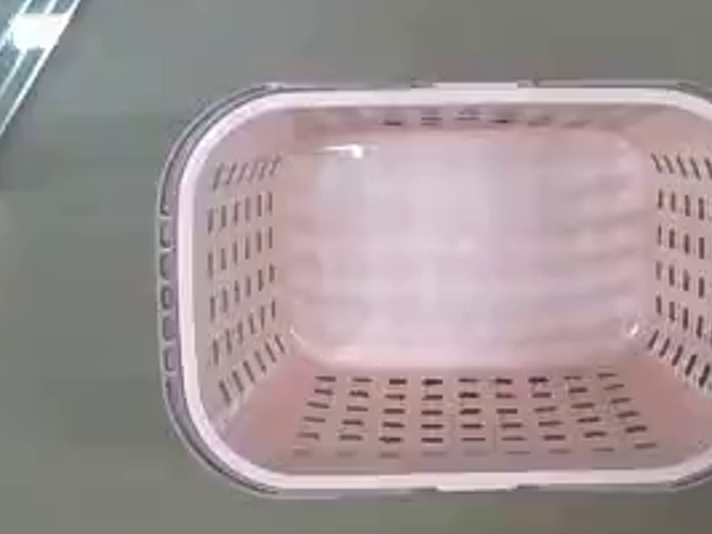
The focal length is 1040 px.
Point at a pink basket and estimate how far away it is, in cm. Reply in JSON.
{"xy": [438, 287], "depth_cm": 66.6}
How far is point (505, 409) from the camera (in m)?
0.605
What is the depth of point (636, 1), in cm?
65.4
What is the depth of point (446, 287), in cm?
66.6
